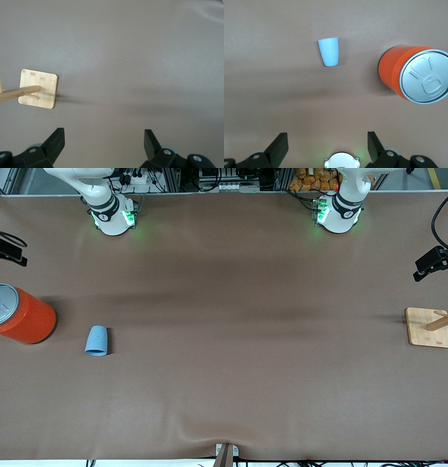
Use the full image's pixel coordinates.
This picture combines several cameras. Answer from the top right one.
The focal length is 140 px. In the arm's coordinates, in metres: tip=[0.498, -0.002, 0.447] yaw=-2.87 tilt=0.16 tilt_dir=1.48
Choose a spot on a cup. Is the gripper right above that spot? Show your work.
Cup: pixel (413, 75)
Spot straight below the gripper: (339, 71)
Error right in the picture ≈ 0.221 m
Error up in the picture ≈ 0.022 m (as if seen from straight overhead; perspective puts the point's pixel below the landing spot)
Picture right, in the arm's axes = (cos(yaw), sin(yaw)) = (cos(-2.87), sin(-2.87)) = (-0.963, -0.268)
Picture up, in the arm's axes = (-sin(yaw), cos(yaw)) = (0.268, -0.963)
Move = error right × picture right + error up × picture up = 0.221 × (-0.963, -0.268) + 0.022 × (0.268, -0.963) = (-0.207, -0.080) m
Target = tip + move = (0.498, -0.002) + (-0.207, -0.080) = (0.291, -0.082) m
Length of the move = √((-0.207)² + (-0.080)²) = 0.222 m
Lined up (within 0.02 m)? 0.222 ≥ 0.02, so no
